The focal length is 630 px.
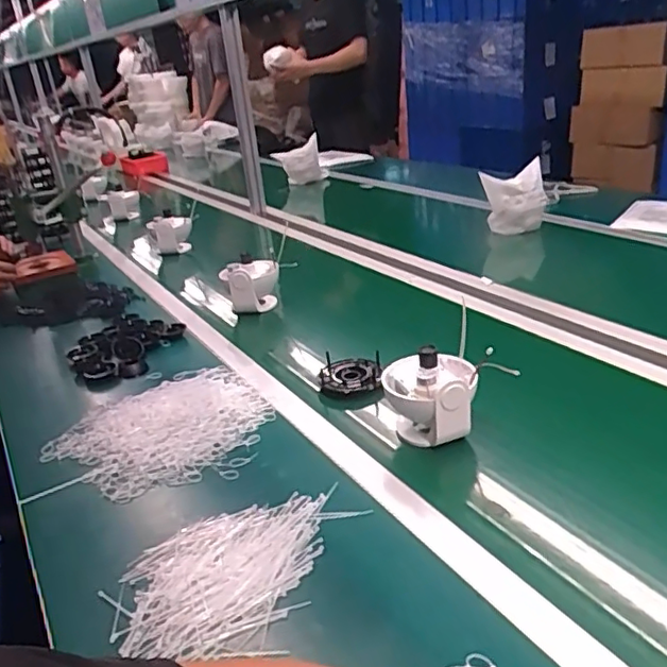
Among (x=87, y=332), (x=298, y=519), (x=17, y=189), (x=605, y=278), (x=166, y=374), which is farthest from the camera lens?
(x=605, y=278)

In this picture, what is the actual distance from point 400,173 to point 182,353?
2020 millimetres

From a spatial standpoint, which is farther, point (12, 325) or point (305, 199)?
point (305, 199)

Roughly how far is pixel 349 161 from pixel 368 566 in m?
2.181

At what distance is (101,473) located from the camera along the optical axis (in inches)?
31.27

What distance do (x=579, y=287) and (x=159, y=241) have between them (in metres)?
1.097

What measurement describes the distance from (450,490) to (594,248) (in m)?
1.033

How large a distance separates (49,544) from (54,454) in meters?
0.172

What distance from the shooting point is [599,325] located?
1.069 metres

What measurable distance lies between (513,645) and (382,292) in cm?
92.0

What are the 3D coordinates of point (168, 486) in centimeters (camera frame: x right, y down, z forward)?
(-19.9, 18.5, 76.0)

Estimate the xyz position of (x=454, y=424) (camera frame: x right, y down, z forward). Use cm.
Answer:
(14.5, 10.9, 75.8)

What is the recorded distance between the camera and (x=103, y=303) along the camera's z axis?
4.315 ft

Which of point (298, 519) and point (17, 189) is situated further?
point (17, 189)

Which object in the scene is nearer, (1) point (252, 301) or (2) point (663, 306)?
(1) point (252, 301)

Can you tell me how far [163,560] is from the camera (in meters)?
0.642

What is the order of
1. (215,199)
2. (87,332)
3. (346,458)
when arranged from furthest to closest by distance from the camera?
1. (215,199)
2. (87,332)
3. (346,458)

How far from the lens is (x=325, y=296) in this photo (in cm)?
138.5

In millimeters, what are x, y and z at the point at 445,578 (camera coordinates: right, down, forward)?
(105, 229, 590)

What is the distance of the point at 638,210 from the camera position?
5.038 ft

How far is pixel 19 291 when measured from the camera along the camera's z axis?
139.9 centimetres

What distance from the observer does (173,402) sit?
35.04 inches

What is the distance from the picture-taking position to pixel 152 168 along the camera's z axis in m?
2.673
